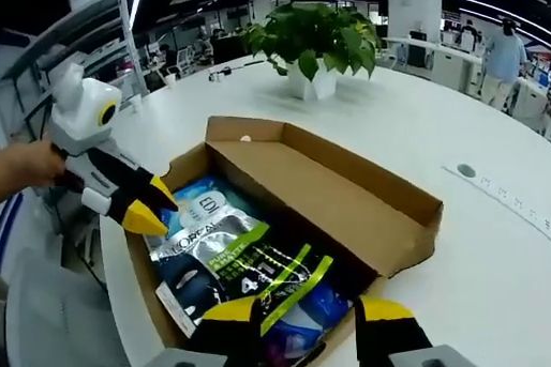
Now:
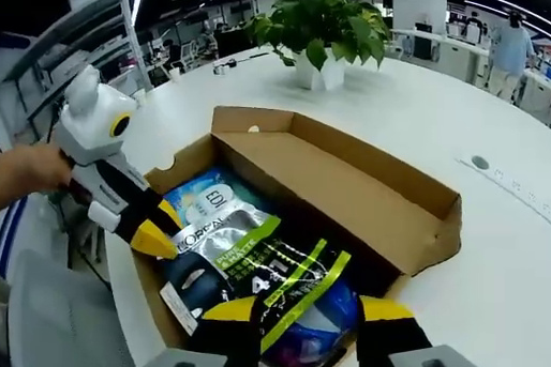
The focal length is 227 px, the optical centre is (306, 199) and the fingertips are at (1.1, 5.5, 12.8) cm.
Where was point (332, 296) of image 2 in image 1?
[315, 297]
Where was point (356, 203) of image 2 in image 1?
[340, 211]
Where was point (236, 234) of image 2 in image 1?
[227, 238]
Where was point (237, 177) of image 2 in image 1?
[229, 184]
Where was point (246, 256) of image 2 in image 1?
[236, 258]
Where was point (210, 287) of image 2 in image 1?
[203, 287]
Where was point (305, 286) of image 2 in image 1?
[290, 287]
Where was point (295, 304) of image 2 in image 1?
[280, 303]
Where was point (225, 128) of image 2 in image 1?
[219, 137]
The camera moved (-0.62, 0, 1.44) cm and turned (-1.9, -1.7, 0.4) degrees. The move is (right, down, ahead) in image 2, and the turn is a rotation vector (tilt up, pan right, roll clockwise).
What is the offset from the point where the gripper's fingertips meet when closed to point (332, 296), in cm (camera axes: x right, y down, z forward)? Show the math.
Same point in image 1: (315, 297)
Lens distortion: small
Without the rotation = (315, 297) rotated by (1.9, 1.7, -0.4) degrees = (322, 288)
Disparity in x = 322 − 332 = -10 px
Pixels from centre = 322 − 306 = 16 px
Depth = (focal length × move right − pixels from centre × move ahead) / disparity = (227 × (-0.62) − 16 × 1.44) / (-10) = (-140.74 − 23.04) / (-10) = -163.78 / (-10) = 16.4 cm
Right of the camera ≈ 2.0 cm
Down from the camera ≈ 7.6 cm
Offset = (right, down, depth) − fingertips = (2.0, 7.6, 16.4) − (1.1, 5.5, 12.8) = (0.9, 2.1, 3.6) cm
Is that point where the fingertips would close? no
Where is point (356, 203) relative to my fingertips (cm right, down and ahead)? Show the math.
Same point in image 1: (340, 211)
Lens distortion: small
Without the rotation = (340, 211) rotated by (1.9, 1.7, -0.4) degrees = (347, 203)
Disparity in x = 347 − 356 = -9 px, too small to triangulate
Estimated depth ≈ 20.7 cm
Right of the camera = (x − centre x) × depth / focal length = (356 − 306) × 20.7 / 227 = 4.6 cm
Down from the camera = (y − centre y) × depth / focal length = (203 − 199) × 20.7 / 227 = 0.4 cm
Offset = (right, down, depth) − fingertips = (4.6, 0.4, 20.7) − (1.1, 5.5, 12.8) = (3.5, -5.1, 7.9) cm
Is that point where the fingertips would close? no
